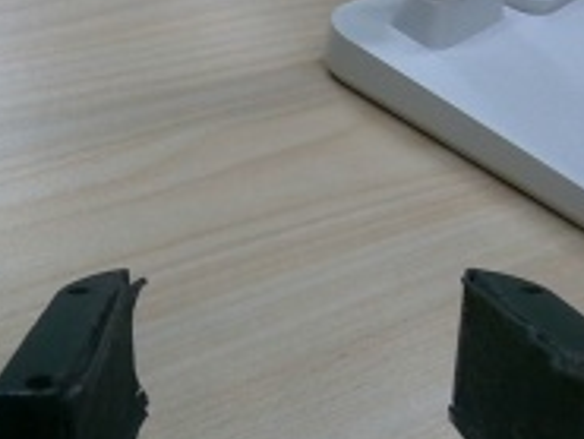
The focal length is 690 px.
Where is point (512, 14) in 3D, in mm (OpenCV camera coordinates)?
(79, -74, 260)

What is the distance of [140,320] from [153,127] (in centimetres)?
7.2

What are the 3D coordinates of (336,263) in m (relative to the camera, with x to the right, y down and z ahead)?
(0.011, 0.011, 0.175)

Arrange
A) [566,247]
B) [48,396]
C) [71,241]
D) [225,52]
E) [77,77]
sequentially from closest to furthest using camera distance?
[48,396] < [71,241] < [566,247] < [77,77] < [225,52]

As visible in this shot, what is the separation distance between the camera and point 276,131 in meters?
0.212

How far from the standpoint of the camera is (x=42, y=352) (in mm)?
75

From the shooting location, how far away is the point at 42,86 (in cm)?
20.9

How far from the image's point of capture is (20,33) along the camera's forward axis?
23.0 cm

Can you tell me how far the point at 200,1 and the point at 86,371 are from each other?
218 millimetres

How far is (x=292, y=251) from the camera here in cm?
17.5

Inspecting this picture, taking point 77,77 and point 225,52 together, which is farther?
point 225,52

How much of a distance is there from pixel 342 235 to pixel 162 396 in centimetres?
6.8

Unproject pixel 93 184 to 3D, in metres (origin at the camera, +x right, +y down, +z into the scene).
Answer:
(-0.053, -0.009, 0.181)

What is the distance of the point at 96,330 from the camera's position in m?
0.081

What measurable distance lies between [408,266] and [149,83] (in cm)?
10.2

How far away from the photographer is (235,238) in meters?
0.176

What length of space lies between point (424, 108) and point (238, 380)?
113 millimetres

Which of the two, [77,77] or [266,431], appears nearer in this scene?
[266,431]

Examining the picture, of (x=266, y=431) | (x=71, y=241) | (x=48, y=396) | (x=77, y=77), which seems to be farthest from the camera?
(x=77, y=77)

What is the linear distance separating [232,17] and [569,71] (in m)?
0.119

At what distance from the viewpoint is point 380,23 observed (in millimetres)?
237

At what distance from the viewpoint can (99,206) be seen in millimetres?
176
